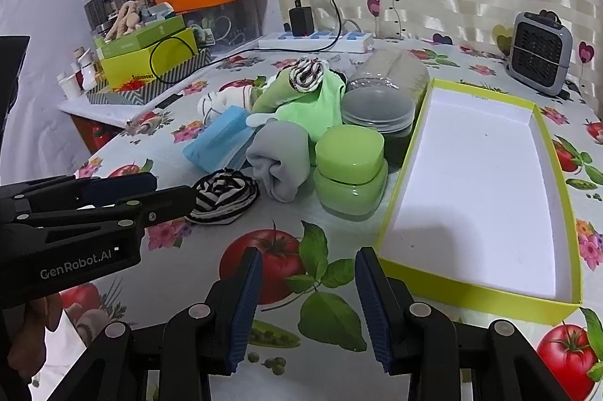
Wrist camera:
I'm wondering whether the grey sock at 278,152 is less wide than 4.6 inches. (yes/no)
Yes.
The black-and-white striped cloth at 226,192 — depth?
I'd say 244 millimeters.
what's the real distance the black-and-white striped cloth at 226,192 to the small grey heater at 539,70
Roughly 524 millimeters in a straight line.
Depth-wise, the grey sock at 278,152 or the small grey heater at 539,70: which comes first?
Closer: the grey sock
